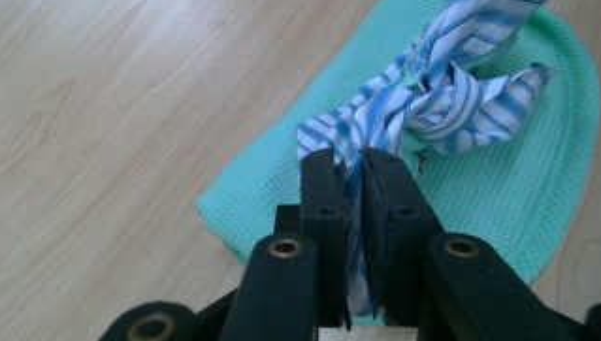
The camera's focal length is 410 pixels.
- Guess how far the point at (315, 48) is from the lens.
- 22 cm
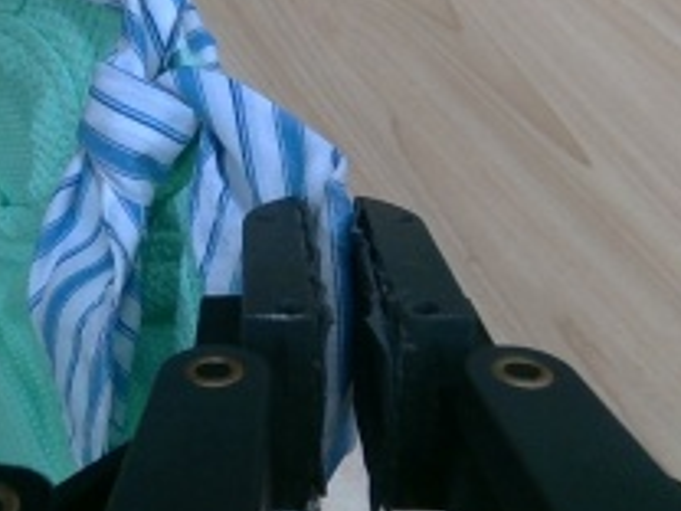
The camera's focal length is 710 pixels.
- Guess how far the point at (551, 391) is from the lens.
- 7 cm
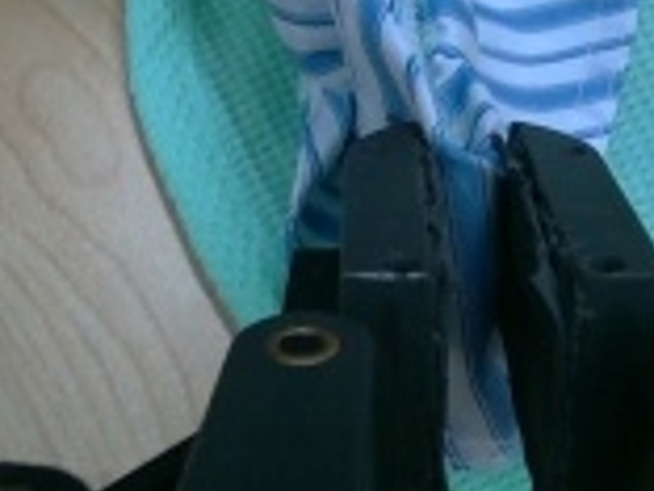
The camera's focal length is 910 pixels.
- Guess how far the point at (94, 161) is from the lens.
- 16 cm
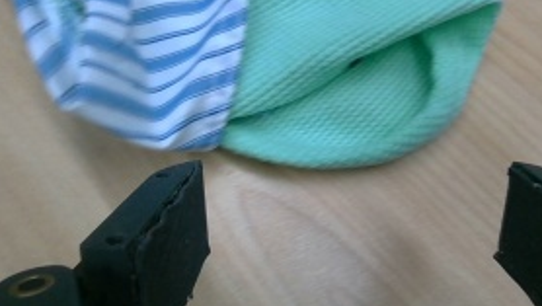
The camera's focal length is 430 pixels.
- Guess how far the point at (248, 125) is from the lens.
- 14 cm
